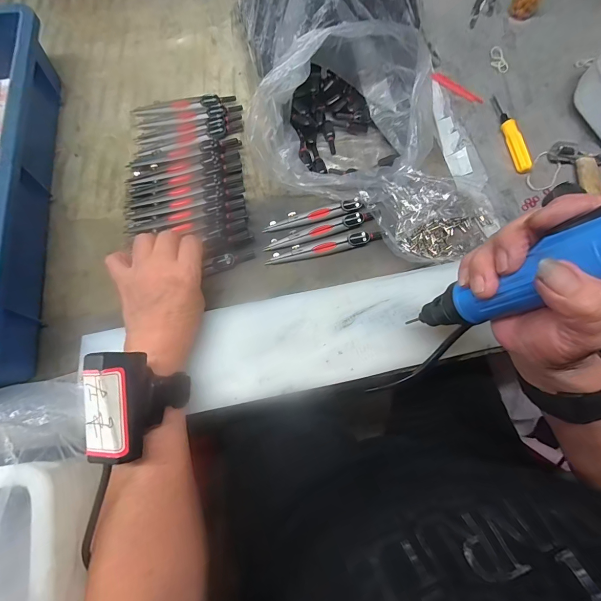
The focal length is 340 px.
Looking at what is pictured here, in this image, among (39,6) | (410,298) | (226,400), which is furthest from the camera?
(39,6)

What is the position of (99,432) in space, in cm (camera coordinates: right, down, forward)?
(-12.7, 8.4, 21.2)

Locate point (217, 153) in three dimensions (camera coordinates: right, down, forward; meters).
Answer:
(-0.092, -0.164, 0.374)

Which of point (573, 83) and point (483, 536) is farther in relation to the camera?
point (573, 83)

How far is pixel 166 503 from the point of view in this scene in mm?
227

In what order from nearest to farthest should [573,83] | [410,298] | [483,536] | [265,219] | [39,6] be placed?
[483,536] → [410,298] → [265,219] → [573,83] → [39,6]

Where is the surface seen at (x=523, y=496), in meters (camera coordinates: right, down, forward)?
(0.150, 0.132, 0.225)

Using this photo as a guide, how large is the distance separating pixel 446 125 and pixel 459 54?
13.7 centimetres

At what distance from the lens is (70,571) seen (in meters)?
0.20

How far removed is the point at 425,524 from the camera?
217mm

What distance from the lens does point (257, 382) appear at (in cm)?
31.1

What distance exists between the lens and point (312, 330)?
324 millimetres

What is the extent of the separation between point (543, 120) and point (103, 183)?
1.823 ft

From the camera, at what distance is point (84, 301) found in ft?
1.15

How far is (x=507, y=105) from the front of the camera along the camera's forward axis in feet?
1.43

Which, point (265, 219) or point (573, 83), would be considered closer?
point (265, 219)

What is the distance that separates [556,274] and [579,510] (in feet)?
0.52

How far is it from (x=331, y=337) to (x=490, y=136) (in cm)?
33.1

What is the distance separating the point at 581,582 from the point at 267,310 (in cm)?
27.1

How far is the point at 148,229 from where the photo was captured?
358 mm

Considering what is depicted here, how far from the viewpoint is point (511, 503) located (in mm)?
222

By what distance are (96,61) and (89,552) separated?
0.56 metres

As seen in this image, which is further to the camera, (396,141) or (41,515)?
(396,141)
